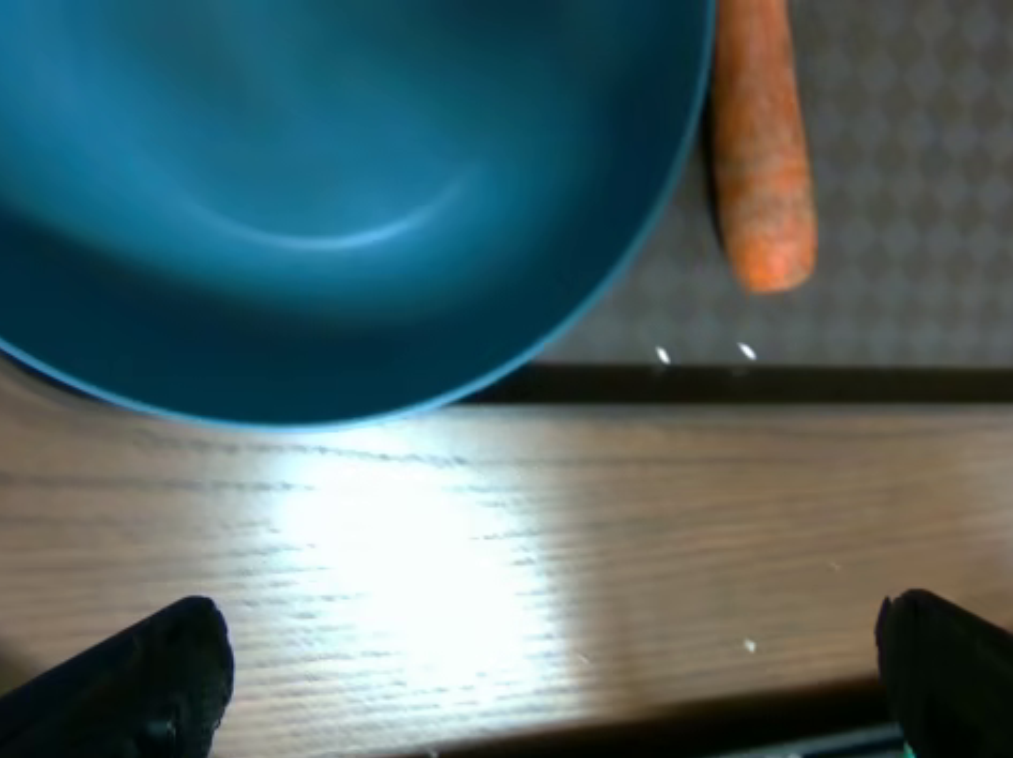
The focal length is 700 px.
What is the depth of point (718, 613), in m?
0.270
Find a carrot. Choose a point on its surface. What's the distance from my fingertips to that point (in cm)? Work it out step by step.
Where the fingertips would meet: pixel (542, 632), depth: about 9.5 cm
Carrot: pixel (765, 195), depth: about 20.3 cm
Forward = object depth - fingertip depth = 20.3 - 9.5 = 10.8 cm
Right of the fingertips: about 6.4 cm
Down from the fingertips: about -8.9 cm
Distance = sqrt(forward^2 + right^2 + down^2) = sqrt(10.8^2 + 6.4^2 + (-8.9)^2) = 15.4 cm
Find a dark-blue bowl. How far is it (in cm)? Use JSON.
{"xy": [270, 210], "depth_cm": 20.2}
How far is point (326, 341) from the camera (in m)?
0.201
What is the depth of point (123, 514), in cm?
21.9
